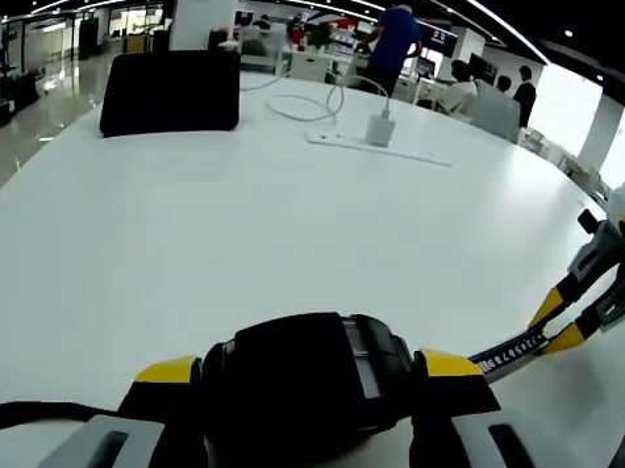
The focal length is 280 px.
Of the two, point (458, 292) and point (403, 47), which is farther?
point (403, 47)

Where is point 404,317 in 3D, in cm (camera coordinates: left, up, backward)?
(-6.9, -6.3, -19.7)

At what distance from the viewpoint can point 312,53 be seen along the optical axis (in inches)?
116.32

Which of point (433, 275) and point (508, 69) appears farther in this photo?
point (508, 69)

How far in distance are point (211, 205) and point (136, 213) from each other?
0.074m

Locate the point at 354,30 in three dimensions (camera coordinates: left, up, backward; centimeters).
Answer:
(-89.0, 437.1, -484.3)

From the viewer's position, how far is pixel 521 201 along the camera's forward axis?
18.10 inches

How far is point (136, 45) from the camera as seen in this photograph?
12.352 feet

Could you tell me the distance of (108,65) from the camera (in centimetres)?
330.7

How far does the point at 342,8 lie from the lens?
487.2 cm

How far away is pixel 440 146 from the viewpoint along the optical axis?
23.04 inches

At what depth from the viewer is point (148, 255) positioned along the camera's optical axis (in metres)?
0.190

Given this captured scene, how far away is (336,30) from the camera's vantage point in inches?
189.80

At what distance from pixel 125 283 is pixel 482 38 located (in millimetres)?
7487

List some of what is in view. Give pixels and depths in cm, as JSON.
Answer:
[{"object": "black tape measure case", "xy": [308, 381], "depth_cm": 6.7}]

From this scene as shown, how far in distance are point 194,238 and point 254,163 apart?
0.483 feet

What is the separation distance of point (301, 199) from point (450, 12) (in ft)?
21.603

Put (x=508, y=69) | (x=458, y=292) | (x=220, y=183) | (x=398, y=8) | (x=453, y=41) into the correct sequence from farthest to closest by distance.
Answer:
(x=508, y=69) → (x=453, y=41) → (x=398, y=8) → (x=220, y=183) → (x=458, y=292)
